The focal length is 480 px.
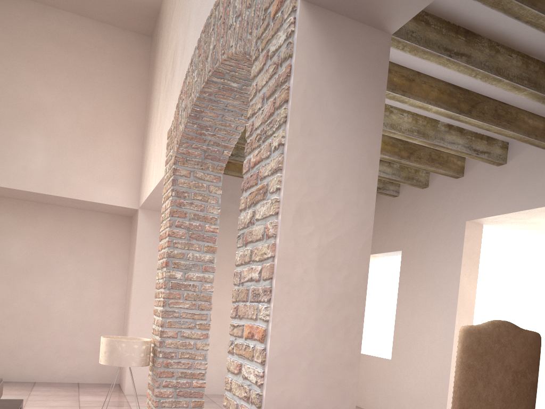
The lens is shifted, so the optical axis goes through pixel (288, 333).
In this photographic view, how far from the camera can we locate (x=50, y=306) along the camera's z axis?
6109 mm

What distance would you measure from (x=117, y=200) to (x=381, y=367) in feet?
12.4

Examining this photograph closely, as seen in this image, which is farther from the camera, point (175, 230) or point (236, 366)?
point (175, 230)

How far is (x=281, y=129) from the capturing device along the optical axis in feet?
5.68

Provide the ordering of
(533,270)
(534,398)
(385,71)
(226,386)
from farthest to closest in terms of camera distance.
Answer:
(533,270), (534,398), (226,386), (385,71)

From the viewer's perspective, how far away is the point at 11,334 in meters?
5.96

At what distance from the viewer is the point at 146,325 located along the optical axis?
5870mm

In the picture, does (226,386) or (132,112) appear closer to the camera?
(226,386)

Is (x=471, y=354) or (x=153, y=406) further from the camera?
(x=153, y=406)

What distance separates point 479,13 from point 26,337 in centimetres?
577

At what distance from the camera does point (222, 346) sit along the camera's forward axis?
636cm

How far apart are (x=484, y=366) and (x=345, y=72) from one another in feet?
6.47

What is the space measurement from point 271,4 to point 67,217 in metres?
5.02

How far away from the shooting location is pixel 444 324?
505cm

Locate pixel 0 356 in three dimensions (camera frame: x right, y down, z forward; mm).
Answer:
(-3544, 276, 5925)

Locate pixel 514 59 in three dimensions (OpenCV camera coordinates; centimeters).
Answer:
(139, -169, 298)

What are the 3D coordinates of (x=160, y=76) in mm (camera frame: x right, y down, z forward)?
(-1269, -2540, 4770)

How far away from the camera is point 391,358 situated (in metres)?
5.83

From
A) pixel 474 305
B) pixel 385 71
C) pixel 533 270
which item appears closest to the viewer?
pixel 385 71

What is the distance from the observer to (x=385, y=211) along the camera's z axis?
615 cm

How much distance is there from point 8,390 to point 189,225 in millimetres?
3308

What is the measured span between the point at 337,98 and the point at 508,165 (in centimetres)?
332

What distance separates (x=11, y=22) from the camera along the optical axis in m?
5.14
